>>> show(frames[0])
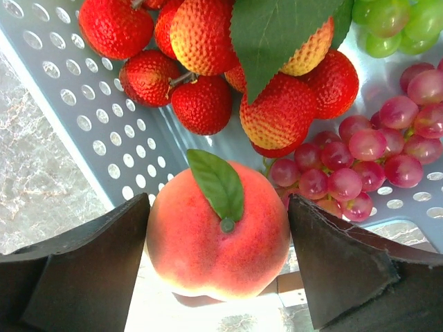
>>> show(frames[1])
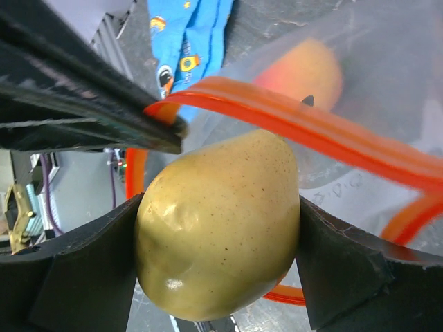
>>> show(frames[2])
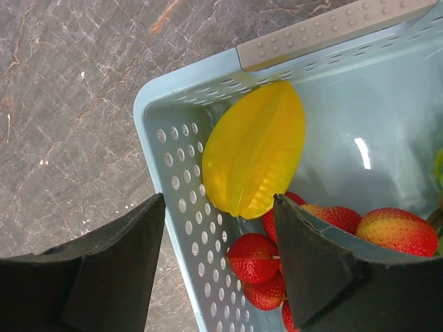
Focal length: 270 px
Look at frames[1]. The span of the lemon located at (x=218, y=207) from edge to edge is 6.6 centimetres.
